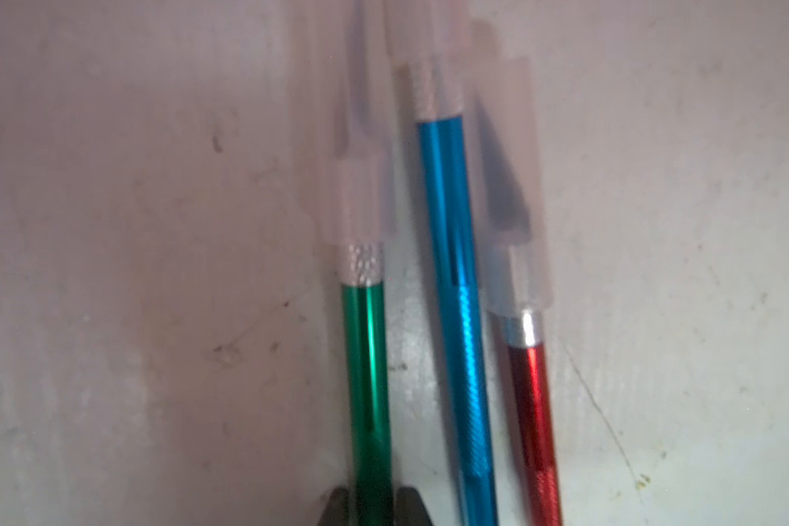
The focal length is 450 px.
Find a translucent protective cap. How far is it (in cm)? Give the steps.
Location: (500, 129)
Endpoints: (471, 191), (540, 184)
Apparent size = √((540 − 471)² + (191 − 184)²) = 69 px
Physical size ≈ 1.3 cm
Depth = focal length × physical size ÷ apparent size = 450 × 1.3 ÷ 69 = 8.5 cm
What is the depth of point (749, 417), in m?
0.11
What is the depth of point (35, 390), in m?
0.08
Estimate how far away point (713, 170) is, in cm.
9.1
